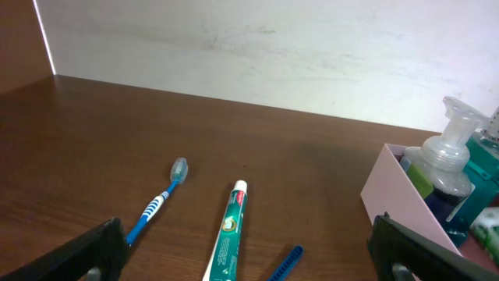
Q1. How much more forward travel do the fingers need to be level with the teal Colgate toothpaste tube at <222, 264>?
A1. around 9.6 cm

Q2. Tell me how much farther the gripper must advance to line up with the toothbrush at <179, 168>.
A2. around 22.6 cm

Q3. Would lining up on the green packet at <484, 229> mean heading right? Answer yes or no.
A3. yes

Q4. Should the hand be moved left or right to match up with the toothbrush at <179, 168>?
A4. left

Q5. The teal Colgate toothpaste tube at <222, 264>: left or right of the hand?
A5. left

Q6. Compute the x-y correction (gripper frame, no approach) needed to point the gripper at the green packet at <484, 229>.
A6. right: 28.7 cm and down: 16.0 cm

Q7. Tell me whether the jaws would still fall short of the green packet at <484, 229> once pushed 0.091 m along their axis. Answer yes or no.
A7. yes

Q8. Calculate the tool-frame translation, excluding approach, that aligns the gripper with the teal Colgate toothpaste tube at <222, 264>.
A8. left: 2.6 cm and down: 14.4 cm

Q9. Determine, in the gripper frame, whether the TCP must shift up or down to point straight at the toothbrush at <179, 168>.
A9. down

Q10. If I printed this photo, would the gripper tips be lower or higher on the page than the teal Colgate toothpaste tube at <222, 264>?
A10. higher

